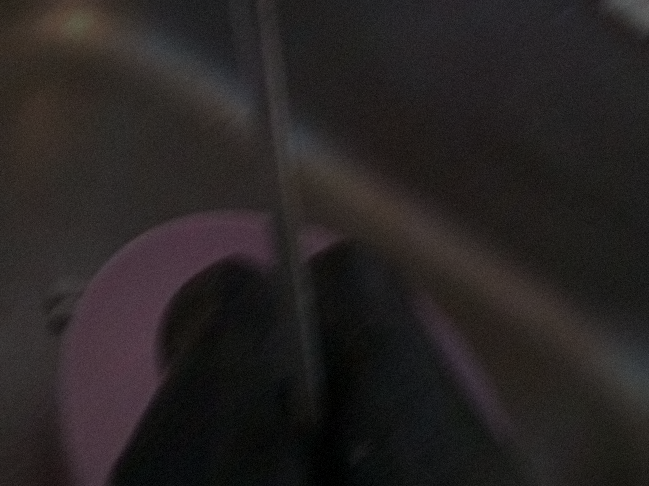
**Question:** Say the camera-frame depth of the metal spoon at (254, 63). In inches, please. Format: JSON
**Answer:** {"answer_in": 2.6}

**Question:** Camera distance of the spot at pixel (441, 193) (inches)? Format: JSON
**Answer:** {"answer_in": 13.6}

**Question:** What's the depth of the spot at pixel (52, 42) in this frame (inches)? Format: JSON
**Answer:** {"answer_in": 12.1}

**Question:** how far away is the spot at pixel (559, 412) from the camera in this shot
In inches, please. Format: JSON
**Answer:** {"answer_in": 13.7}

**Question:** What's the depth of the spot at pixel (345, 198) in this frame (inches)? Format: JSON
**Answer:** {"answer_in": 13.5}

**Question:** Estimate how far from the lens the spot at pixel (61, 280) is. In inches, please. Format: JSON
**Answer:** {"answer_in": 11.0}

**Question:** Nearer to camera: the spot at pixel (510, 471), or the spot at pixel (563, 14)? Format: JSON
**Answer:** {"answer": "spot at pixel (510, 471)"}

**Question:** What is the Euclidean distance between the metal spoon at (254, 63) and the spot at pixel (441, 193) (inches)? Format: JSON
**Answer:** {"answer_in": 11.2}

